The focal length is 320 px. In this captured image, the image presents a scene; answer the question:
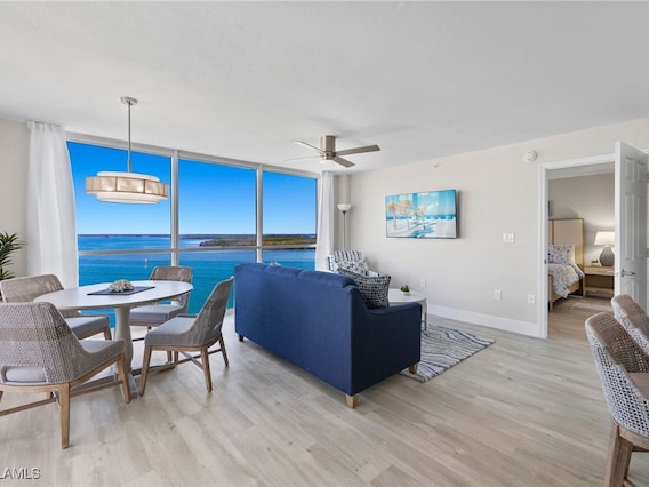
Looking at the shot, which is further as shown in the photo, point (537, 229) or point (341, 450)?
point (537, 229)

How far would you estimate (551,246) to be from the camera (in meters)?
6.39

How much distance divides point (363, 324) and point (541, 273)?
2.78 m

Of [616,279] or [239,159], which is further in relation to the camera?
[239,159]

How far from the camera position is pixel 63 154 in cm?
339

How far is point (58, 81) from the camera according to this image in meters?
2.38

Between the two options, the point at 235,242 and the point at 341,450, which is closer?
the point at 341,450

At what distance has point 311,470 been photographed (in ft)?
5.54

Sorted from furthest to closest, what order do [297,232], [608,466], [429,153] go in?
[297,232] > [429,153] > [608,466]

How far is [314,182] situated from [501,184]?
3.25 metres

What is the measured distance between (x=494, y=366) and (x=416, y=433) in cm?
144

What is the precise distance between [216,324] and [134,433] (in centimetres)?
87

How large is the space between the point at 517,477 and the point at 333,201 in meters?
4.83

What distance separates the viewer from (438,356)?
320 cm

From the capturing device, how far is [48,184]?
3.33 m

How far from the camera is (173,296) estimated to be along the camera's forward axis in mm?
2479

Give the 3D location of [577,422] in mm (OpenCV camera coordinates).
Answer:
(1670, 1180, 2089)

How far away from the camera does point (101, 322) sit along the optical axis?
2.76m

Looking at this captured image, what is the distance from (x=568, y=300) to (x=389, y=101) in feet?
18.3

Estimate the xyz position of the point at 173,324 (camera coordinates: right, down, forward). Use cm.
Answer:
(-124, 66, 262)

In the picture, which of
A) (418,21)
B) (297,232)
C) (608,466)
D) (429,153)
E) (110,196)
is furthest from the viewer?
(297,232)

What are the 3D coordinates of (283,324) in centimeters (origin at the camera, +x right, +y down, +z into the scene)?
(-37, 73, 288)

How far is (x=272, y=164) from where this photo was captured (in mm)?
5159
